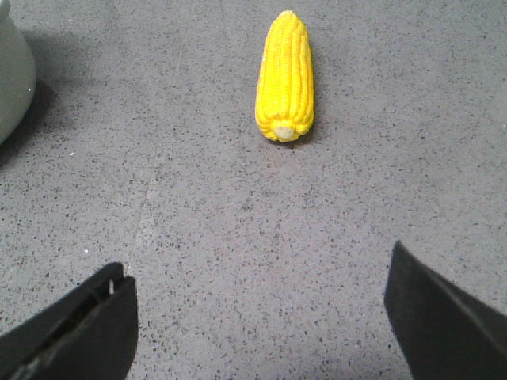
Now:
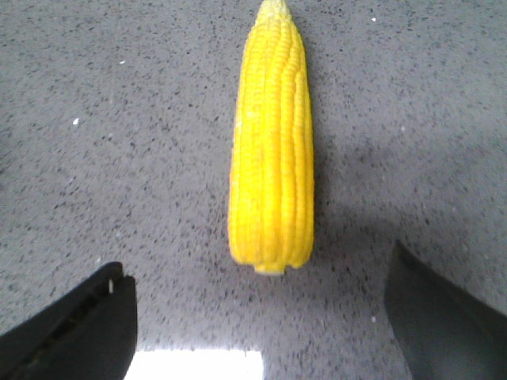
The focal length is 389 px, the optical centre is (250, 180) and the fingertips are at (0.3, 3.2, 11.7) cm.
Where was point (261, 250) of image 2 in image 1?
[278, 105]
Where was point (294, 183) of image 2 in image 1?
[300, 77]
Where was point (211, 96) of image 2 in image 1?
[244, 67]
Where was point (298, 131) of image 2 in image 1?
[303, 56]
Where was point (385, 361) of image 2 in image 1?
[368, 198]
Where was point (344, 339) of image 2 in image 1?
[337, 186]
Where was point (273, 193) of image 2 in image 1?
[287, 79]
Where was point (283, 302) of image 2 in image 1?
[292, 167]
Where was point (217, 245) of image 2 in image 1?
[245, 138]
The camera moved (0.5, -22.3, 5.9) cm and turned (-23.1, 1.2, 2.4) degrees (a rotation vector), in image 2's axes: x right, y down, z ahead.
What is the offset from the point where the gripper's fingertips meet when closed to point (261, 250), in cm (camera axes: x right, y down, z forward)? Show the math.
Same point in image 1: (278, 105)
Lens distortion: small
Corrected for the turn = (278, 105) rotated by (23.1, -1.2, -2.4) degrees = (267, -83)
Parallax in y = -83 - 250 = -333 px
Pixels from centre = -83 - 180 = -263 px
Depth = (focal length · move down - pixels from centre · move ahead) / parallax = (389 · (-22.3) - (-263) · 5.9) / (-333) = (-8674.7 - (-1551.7)) / (-333) = -7123 / (-333) = 21.4 cm
Right of the camera = (x - centre x) · depth / focal length = (261 - 250) · 21.4 / 389 = 0.6 cm
Down from the camera = (y - centre y) · depth / focal length = (250 - 180) · 21.4 / 389 = 3.9 cm
Offset = (right, down, depth) - fingertips = (0.6, 3.9, 21.4) - (0.3, 3.2, 11.7) = (0.3, 0.7, 9.7) cm
If I closed now, would that point be between the fingertips? no
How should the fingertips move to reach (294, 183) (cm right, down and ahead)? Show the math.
Same point in image 1: (300, 77)
Lens distortion: small
Corrected for the turn = (300, 77) rotated by (23.1, -1.2, -2.4) degrees = (293, -125)
Parallax in y = -125 - 183 = -308 px
Pixels from centre = -125 - 180 = -305 px
Depth = (focal length · move down - pixels from centre · move ahead) / parallax = (389 · (-22.3) - (-305) · 5.9) / (-308) = (-8674.7 - (-1799.5)) / (-308) = -6875.2 / (-308) = 22.3 cm
Right of the camera = (x - centre x) · depth / focal length = (294 - 250) · 22.3 / 389 = 2.5 cm
Down from the camera = (y - centre y) · depth / focal length = (183 - 180) · 22.3 / 389 = 0.2 cm
Offset = (right, down, depth) - fingertips = (2.5, 0.2, 22.3) - (0.3, 3.2, 11.7) = (2.2, -3.0, 10.6) cm
If I closed now, would that point be between the fingertips? no
